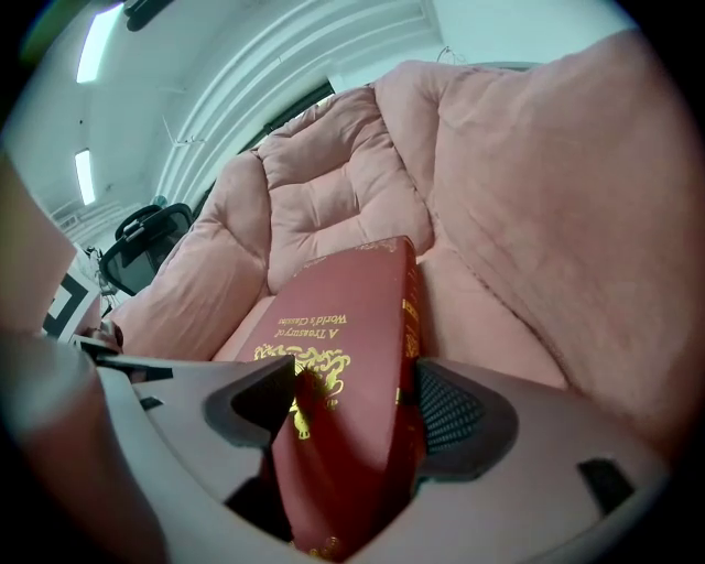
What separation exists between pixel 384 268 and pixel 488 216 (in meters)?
0.091

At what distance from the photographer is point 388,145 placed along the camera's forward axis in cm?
28.5

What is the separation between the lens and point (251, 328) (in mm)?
231

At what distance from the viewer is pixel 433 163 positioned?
0.206m

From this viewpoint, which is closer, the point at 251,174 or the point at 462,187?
the point at 462,187

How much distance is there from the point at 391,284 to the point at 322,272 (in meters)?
0.066

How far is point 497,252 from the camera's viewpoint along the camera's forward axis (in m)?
0.100

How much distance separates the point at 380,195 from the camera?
277mm

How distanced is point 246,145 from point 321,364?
8.826 ft

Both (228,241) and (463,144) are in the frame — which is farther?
(228,241)

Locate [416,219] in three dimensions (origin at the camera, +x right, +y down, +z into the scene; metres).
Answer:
(0.099, -0.093, 0.240)

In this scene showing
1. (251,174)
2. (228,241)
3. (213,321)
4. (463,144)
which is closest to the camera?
(463,144)

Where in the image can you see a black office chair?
(144,238)

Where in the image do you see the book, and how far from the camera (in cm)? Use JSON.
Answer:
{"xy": [342, 296], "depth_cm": 12.2}

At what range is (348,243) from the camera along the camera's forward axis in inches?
11.85

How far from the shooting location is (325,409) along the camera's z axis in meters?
0.075

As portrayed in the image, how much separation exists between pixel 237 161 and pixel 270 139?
0.407 ft

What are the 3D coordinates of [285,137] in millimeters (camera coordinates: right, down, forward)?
(-179, -379, 340)

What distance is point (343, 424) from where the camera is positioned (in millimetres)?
66
